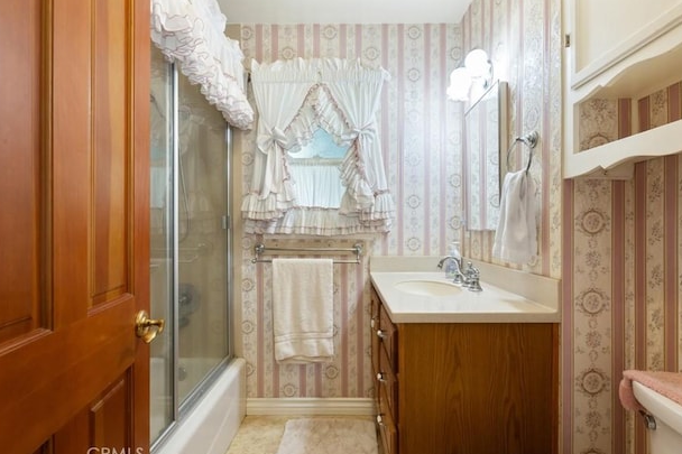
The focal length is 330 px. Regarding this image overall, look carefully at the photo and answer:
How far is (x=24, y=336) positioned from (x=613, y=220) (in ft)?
4.75

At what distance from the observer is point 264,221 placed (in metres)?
1.98

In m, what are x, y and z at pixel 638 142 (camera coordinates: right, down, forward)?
(0.71, -0.20, 0.80)

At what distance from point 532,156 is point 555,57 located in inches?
13.3

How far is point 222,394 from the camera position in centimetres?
167

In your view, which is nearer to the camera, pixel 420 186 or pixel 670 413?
pixel 670 413

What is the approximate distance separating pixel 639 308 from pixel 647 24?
79 centimetres

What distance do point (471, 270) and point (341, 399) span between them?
1.14 m

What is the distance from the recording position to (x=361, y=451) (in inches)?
66.3

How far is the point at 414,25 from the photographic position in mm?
2053

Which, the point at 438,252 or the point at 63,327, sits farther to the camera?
the point at 438,252

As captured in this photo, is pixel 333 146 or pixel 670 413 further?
pixel 333 146

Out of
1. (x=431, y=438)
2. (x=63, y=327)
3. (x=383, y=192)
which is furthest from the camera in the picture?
(x=383, y=192)

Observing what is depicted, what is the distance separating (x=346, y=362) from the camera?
2.07 metres

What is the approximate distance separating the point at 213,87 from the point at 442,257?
1.55m

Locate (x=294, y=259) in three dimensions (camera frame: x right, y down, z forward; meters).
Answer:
(-0.28, 0.20, 2.01)

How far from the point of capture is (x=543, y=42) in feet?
3.96

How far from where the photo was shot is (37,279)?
0.49 metres

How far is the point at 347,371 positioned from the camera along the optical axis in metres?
2.06

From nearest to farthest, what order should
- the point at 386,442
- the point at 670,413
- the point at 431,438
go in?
the point at 670,413 < the point at 431,438 < the point at 386,442

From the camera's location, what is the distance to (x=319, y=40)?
2061 millimetres

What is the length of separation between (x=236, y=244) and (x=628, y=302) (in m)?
1.86

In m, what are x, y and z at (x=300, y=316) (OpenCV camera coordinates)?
(-0.25, 0.54, 1.99)
